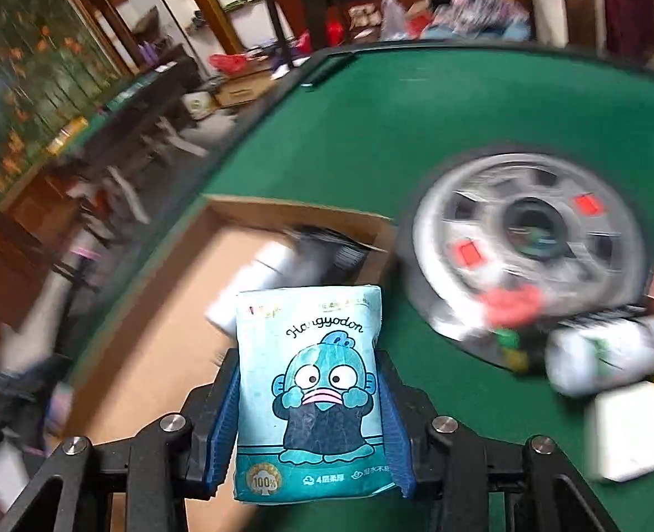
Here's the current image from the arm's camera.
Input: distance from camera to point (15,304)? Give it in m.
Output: 1.87 metres
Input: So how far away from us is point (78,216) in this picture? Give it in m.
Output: 1.61 metres
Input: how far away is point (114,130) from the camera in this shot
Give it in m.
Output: 1.31 metres
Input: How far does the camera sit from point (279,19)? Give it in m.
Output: 0.80 metres
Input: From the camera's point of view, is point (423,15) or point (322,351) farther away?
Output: Point (423,15)
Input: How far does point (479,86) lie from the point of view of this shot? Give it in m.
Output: 0.37 metres
